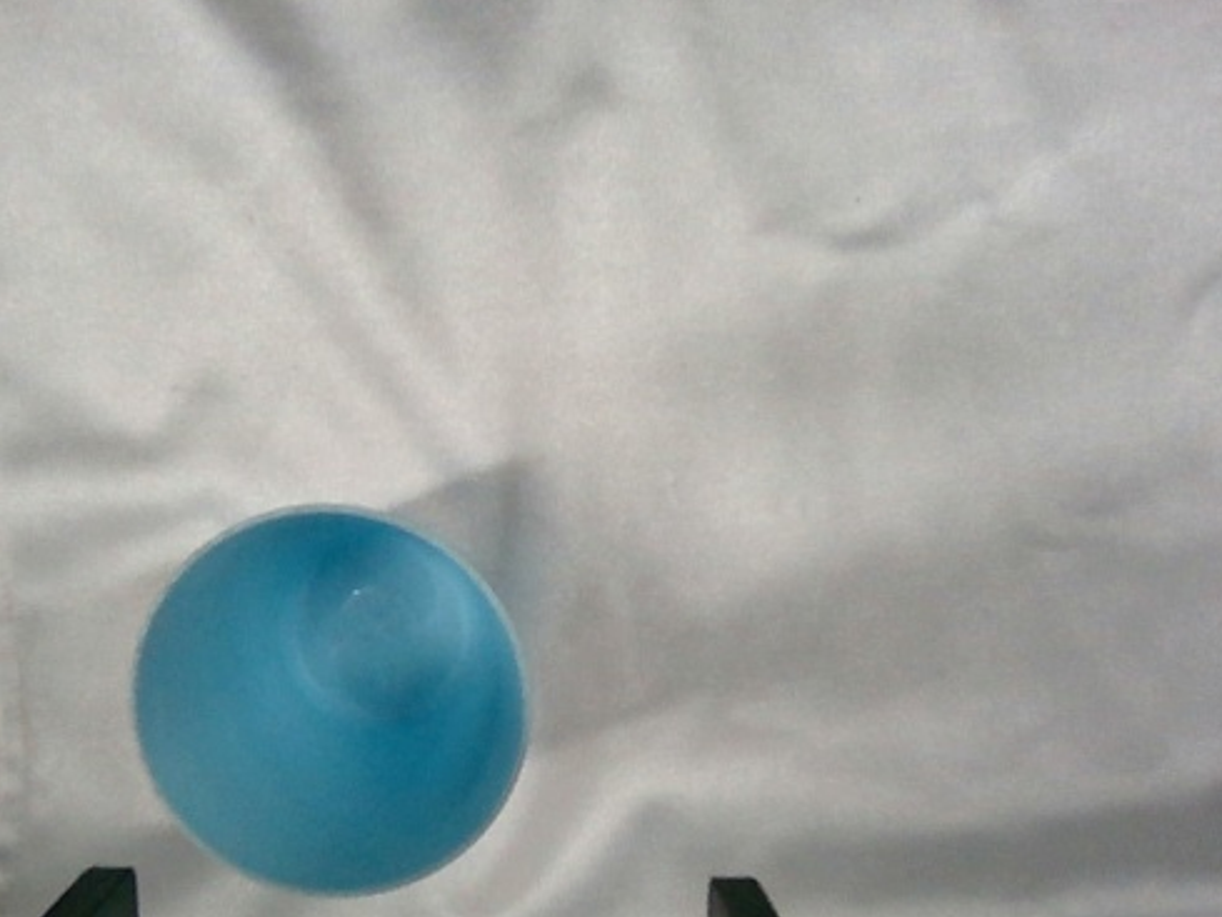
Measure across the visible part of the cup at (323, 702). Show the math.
Actual size ≈ 7.8 cm
Edges: (136, 702), (523, 702)
Apparent size = 523 - 136 = 387 px
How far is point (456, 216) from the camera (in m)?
0.25
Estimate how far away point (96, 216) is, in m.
0.26
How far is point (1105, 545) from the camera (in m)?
0.26
